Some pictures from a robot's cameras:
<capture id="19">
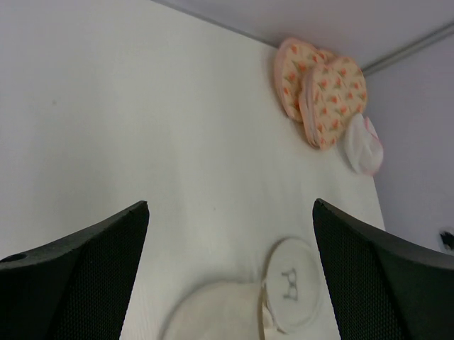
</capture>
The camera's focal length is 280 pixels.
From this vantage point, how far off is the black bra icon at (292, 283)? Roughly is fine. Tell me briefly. Maybe 507 mm.
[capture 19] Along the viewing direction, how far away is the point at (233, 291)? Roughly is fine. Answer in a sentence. I'd estimate 427 mm.
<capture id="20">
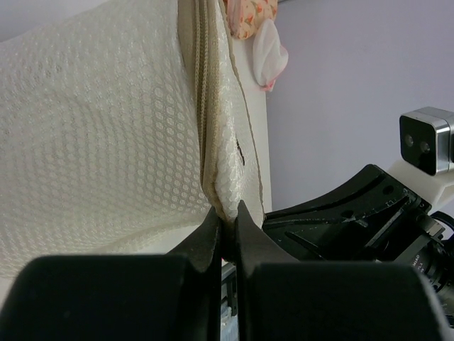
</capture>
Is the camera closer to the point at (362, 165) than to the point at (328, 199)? No.
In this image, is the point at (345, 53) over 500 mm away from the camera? Yes.
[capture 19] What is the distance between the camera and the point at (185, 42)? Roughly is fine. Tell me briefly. Roughly 483 mm from the viewpoint.
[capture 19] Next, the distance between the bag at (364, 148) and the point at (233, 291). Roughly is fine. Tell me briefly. Around 462 mm, point to point.
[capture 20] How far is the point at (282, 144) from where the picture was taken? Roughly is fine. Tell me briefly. Roughly 852 mm from the viewpoint.
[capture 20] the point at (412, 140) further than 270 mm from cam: No.
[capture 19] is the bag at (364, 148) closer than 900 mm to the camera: Yes.
